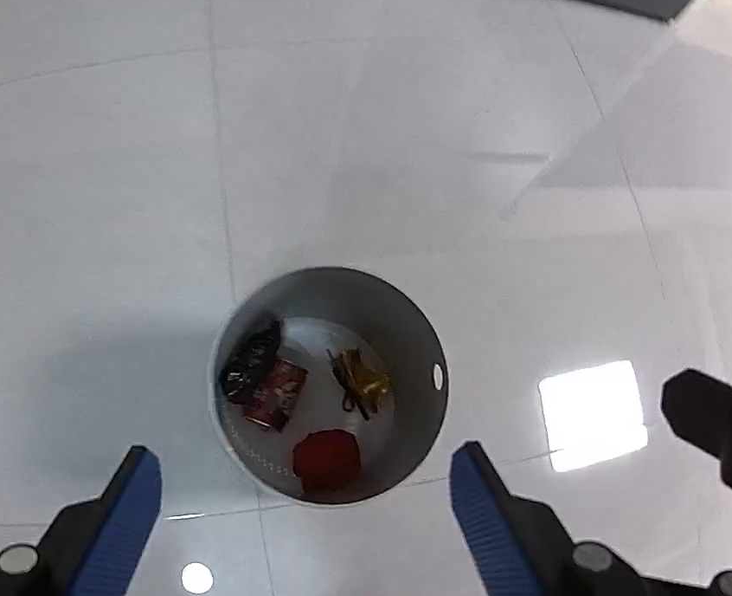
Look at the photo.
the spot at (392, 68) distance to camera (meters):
0.844
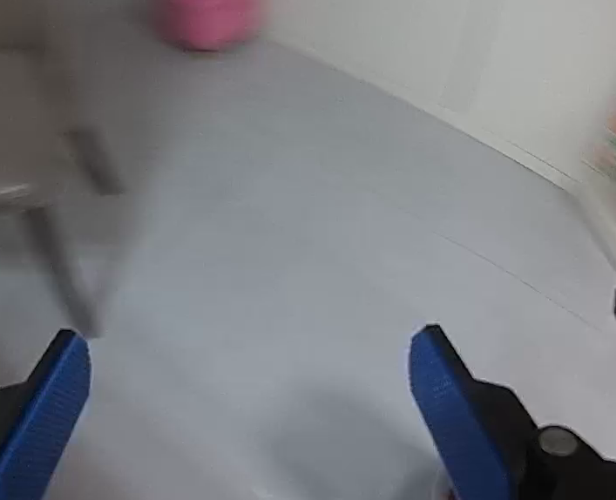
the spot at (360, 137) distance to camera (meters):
1.513
